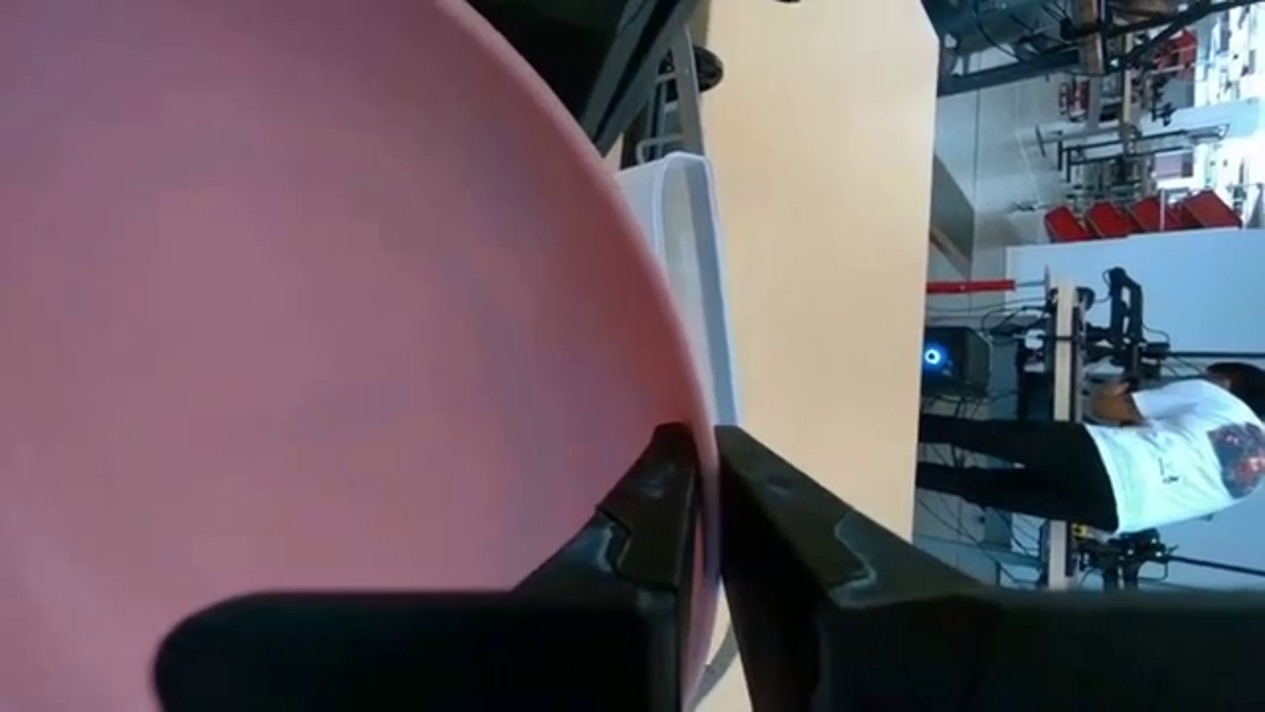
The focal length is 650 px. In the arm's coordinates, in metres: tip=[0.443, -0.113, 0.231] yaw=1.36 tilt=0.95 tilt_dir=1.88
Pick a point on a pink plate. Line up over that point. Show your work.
Pink plate: pixel (344, 374)
Where the gripper would land: (519, 449)
Error right in the picture ~ -0.021 m
Error up in the picture ~ 0.016 m
Picture right, in the arm's axes = (cos(yaw), sin(yaw)) = (cos(1.36), sin(1.36)) = (0.209, 0.978)
Picture up, in the arm's axes = (-sin(yaw), cos(yaw)) = (-0.978, 0.209)
Move = error right * picture right + error up * picture up = -0.021 * (0.209, 0.978) + 0.016 * (-0.978, 0.209) = (-0.020, -0.017) m
Goal = tip + move = (0.443, -0.113) + (-0.020, -0.017) = (0.423, -0.130) m
Distance to move = sqrt((-0.020)**2 + (-0.017)**2) = 0.026 m
Lined up to begin with (within 0.02 m)? 0.026 >= 0.02, so no
